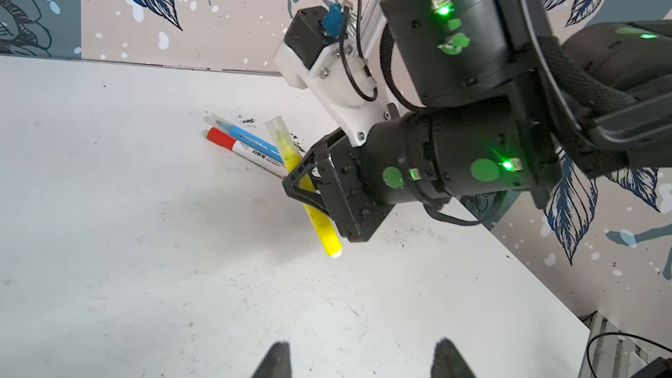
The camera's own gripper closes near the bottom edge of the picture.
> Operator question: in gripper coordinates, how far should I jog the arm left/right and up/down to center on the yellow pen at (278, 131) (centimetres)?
You'd move 7.6 cm to the left and 4.2 cm down.
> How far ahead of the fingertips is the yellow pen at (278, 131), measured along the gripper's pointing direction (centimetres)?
25.1 cm in the pointing direction.
